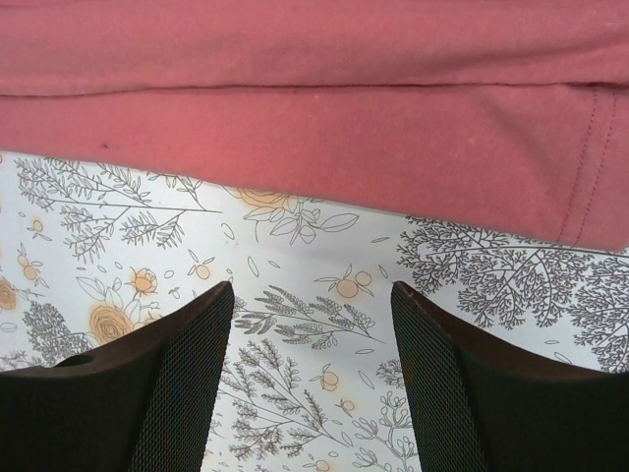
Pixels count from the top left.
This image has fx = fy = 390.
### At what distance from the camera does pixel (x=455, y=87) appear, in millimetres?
It's about 162 millimetres away.

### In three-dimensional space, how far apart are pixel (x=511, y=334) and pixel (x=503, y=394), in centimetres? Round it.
It comes to 14 centimetres.

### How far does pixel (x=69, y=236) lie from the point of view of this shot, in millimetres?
Roughly 259 millimetres.

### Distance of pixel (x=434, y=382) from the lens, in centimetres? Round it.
Pixel (x=434, y=382) sits about 10 centimetres away.

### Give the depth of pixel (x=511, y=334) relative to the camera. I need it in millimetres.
Close to 187 millimetres.

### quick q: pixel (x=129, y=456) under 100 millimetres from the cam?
Yes

